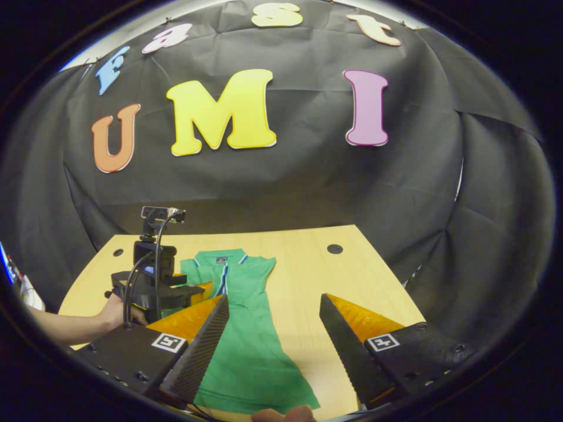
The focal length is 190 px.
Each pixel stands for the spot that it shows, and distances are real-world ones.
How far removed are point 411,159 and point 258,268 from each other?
2.196ft

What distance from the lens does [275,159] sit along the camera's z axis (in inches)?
21.64

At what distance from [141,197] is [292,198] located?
22.90 inches

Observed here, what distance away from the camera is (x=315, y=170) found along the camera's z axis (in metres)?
0.57

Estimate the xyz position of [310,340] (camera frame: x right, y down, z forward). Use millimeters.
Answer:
(66, 312, 306)

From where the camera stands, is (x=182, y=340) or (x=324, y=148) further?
(x=324, y=148)

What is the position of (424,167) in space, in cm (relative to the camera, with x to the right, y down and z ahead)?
(53.4, -18.6, 53.0)

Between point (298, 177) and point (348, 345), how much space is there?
551 millimetres

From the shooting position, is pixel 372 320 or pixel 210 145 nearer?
pixel 372 320

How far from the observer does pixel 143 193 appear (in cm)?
56.5

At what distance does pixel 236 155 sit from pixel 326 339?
60.7cm

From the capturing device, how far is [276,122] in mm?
493

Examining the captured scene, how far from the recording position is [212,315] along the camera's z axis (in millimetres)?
103

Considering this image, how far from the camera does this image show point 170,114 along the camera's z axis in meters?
0.45

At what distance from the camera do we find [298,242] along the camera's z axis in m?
0.65

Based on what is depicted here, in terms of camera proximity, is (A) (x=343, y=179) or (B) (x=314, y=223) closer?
(A) (x=343, y=179)

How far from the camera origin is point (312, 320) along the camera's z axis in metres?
0.36

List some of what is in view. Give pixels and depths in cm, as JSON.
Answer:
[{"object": "table", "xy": [360, 281], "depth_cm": 46.5}, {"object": "shirt", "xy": [250, 340], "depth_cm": 30.3}]
